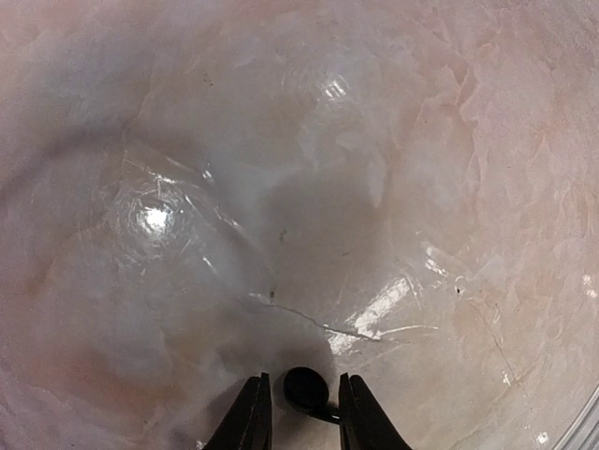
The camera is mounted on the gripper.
how far away is pixel (469, 215) from the camera in this shot
Answer: ~11.8 cm
Guess how far pixel (550, 104) is from the lens.
Answer: ~13.3 cm
which one is more distant pixel (546, 71) or pixel (242, 342)
Answer: pixel (546, 71)
I'd like the distance from the camera to pixel (235, 36).
Answer: ~10.2 cm
Can you measure pixel (546, 71) to pixel (235, 36)?
Answer: ~16.3 cm
Work out how far pixel (332, 299) is from the camera's viewpoint.
Answer: ~10.6 cm
